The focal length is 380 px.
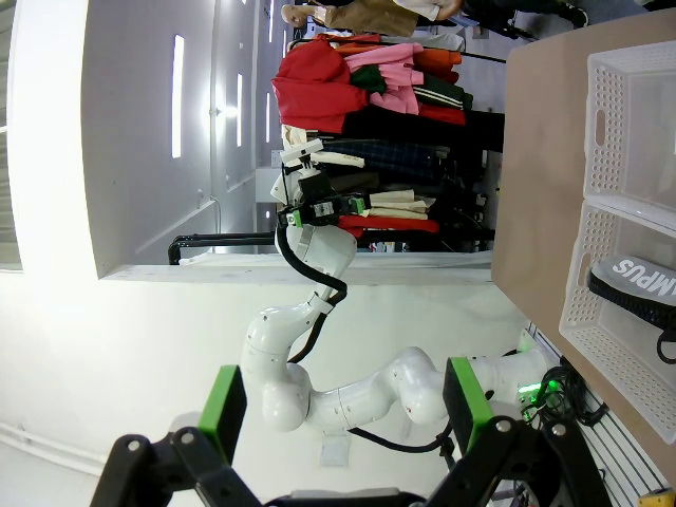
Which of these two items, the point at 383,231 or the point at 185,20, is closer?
the point at 383,231

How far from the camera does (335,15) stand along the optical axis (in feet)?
8.811

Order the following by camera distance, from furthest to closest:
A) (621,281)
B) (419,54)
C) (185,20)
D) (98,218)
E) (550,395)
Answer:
(185,20)
(98,218)
(419,54)
(550,395)
(621,281)

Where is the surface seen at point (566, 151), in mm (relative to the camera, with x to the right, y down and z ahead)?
(410, -201, 599)

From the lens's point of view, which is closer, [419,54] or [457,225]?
[419,54]

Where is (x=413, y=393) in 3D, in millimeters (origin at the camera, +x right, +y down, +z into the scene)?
(160, 299, 825)

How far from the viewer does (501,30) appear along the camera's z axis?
1.908 m

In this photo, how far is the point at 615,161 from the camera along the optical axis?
44.5 cm

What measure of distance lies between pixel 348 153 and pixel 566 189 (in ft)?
4.258

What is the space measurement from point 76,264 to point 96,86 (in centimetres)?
99.9

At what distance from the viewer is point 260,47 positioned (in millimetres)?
5664

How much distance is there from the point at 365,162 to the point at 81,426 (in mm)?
2478

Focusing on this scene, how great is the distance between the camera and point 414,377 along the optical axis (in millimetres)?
849

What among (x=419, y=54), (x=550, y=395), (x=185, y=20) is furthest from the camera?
(x=185, y=20)

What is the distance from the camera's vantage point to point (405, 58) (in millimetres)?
1588

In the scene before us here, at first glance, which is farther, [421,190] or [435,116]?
[421,190]

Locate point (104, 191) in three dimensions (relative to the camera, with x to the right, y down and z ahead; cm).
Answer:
(-136.8, -40.0, 187.7)

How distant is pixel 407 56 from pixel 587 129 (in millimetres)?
1374

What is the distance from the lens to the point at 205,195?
3.807 m

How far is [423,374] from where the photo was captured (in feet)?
2.800

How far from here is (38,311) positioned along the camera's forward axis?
5.844ft

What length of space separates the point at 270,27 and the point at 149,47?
4.314 m

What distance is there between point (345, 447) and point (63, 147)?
7.208 ft
